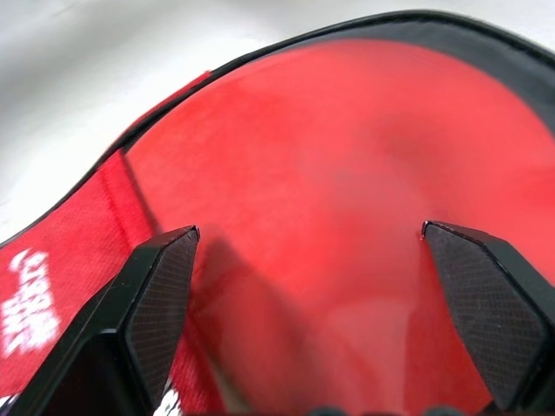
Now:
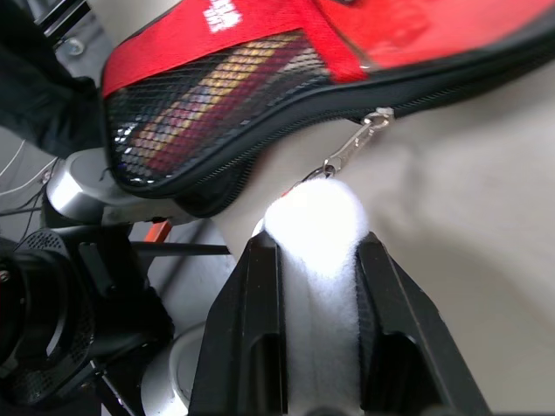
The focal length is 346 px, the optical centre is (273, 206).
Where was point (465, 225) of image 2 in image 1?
out of view
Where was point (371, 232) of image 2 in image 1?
on the gripper
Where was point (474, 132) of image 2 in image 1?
out of view
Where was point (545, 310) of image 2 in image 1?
out of view
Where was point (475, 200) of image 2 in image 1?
out of view
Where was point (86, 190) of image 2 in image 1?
out of view
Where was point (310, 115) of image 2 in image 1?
out of view
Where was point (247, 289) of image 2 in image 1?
on the gripper
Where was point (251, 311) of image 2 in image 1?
on the gripper
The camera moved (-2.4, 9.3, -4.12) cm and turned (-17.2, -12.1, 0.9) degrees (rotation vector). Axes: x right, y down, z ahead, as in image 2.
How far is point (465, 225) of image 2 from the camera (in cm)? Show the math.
In image 1: out of view, so can't triangulate
Depth by eye ≈ 14.6 cm
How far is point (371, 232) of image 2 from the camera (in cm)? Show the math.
In image 1: it moves with the camera, so can't triangulate
Depth by eye ≈ 8.3 cm
